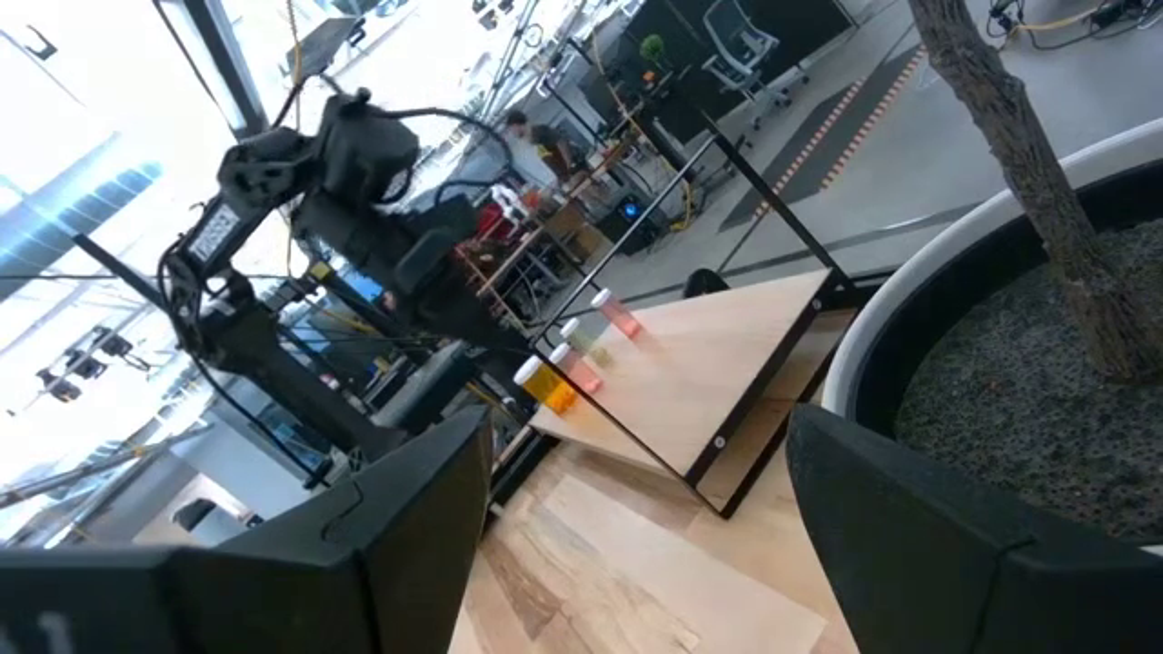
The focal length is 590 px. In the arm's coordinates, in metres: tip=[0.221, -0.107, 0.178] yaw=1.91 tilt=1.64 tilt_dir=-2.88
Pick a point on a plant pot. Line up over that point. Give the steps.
Plant pot: at (987, 251)
Going straight down, the gripper lands: below the picture
Offset right in the picture ≈ 0.098 m
Offset up in the picture ≈ 0.081 m
Picture right, in the arm's axes = (cos(yaw), sin(yaw)) = (cos(1.91), sin(1.91)) = (-0.333, 0.943)
Picture up, in the arm's axes = (-sin(yaw), cos(yaw)) = (-0.943, -0.333)
Move = offset right * picture right + offset up * picture up = 0.098 * (-0.333, 0.943) + 0.081 * (-0.943, -0.333) = (-0.109, 0.065) m
New position = tip + move = (0.221, -0.107) + (-0.109, 0.065) = (0.112, -0.042) m
Distance to move = sqrt((-0.109)^2 + 0.065^2) = 0.127 m
Lined up to begin with (within 0.02 m)? 0.127 >= 0.02, so no
